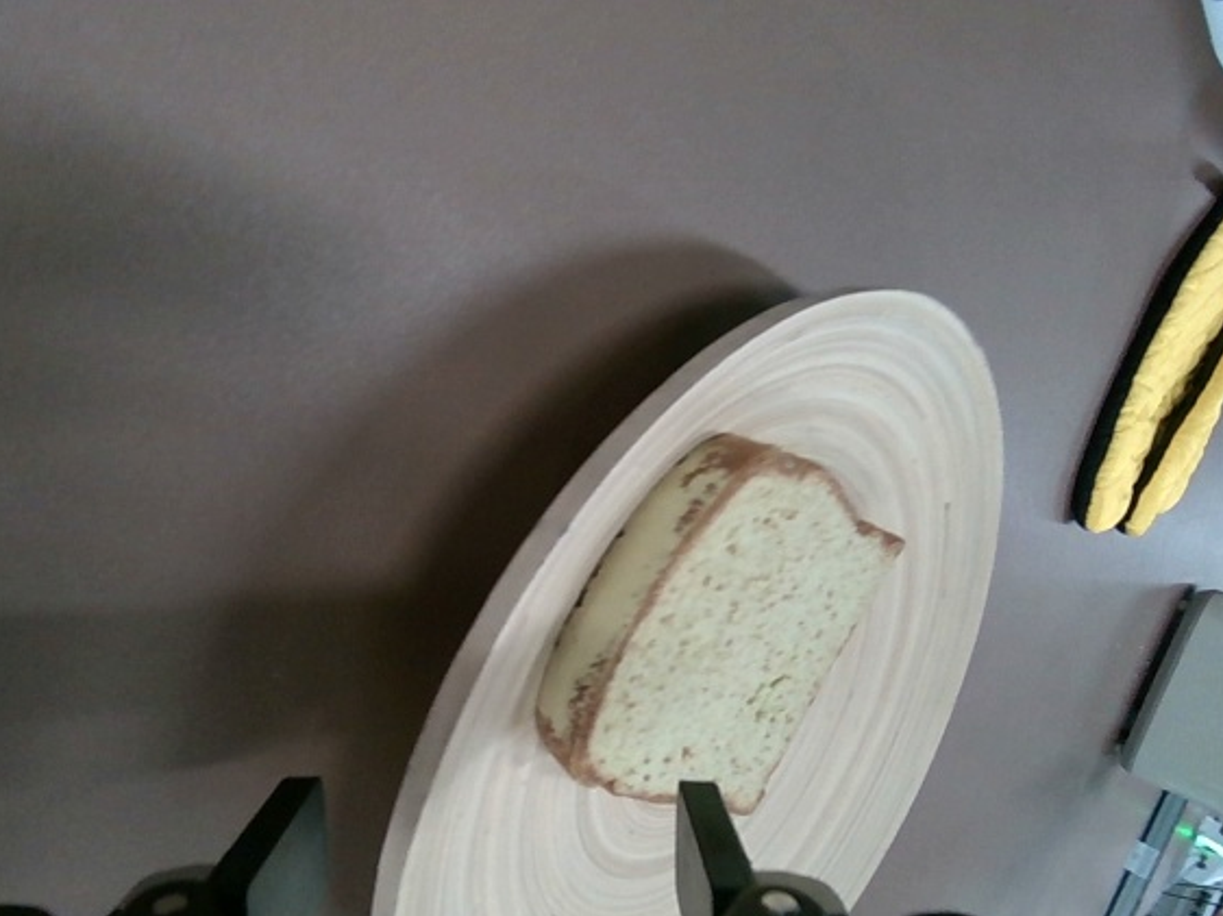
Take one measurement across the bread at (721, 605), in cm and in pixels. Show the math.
Physical size ≈ 10.6 cm
Edge pixels: (615, 792), (805, 459)
Apparent size = √((805 - 615)² + (792 - 459)²) = 383 px
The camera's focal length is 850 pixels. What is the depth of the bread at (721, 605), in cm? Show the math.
Depth = focal length · physical size / apparent size = 850 · 10.6 / 383 = 23.5 cm
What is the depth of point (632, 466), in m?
0.192
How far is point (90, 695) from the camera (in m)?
0.163
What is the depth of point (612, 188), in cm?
21.0
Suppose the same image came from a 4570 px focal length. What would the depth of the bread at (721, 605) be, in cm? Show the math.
Depth = focal length · physical size / apparent size = 4570 · 10.6 / 383 = 126.5 cm
